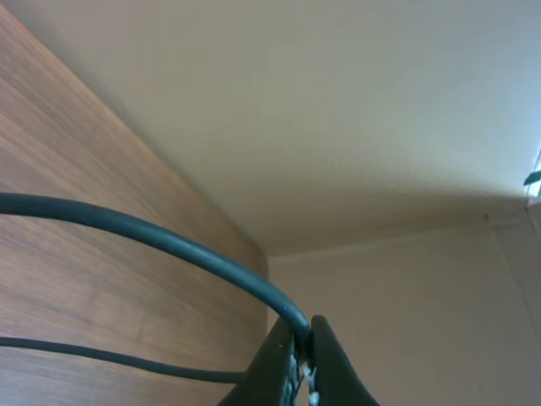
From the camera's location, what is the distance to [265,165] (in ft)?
2.514

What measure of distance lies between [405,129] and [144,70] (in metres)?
0.465

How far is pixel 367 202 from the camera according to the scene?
0.876 m

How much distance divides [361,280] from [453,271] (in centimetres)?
23.9

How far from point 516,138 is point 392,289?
464 millimetres

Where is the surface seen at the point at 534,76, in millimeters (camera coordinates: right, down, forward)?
(448, -215, 574)

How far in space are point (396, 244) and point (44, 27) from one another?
87.8 centimetres

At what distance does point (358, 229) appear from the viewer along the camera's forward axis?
3.218 feet

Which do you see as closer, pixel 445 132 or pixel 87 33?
pixel 87 33

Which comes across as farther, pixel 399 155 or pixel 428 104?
pixel 399 155

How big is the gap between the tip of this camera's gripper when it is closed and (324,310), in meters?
0.926

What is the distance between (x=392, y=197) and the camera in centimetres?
86.3

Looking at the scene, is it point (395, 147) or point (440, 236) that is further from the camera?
point (440, 236)

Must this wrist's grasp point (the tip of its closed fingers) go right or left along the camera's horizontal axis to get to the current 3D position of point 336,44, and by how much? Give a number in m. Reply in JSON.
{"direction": "right", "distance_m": 0.091}

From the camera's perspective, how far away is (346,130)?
0.682m

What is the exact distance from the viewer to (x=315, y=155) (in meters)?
0.739

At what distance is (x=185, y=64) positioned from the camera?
0.573 meters

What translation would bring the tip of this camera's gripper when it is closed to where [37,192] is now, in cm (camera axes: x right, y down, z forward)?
(-29.7, -4.7, 38.8)

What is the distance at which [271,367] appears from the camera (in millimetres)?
65

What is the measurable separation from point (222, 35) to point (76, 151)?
0.881ft

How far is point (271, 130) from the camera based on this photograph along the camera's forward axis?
0.684m

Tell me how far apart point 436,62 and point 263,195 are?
17.98 inches

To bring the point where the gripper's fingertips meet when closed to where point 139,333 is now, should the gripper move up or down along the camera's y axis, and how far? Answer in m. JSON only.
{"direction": "down", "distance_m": 0.168}

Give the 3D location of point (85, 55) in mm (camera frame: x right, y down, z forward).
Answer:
(-273, -218, 568)

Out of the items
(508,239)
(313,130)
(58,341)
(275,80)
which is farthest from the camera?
(508,239)

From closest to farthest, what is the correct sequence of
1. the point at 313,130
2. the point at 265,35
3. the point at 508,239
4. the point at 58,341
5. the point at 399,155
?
the point at 58,341
the point at 265,35
the point at 313,130
the point at 399,155
the point at 508,239

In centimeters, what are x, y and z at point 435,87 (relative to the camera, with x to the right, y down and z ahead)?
(28.2, -19.8, 59.8)
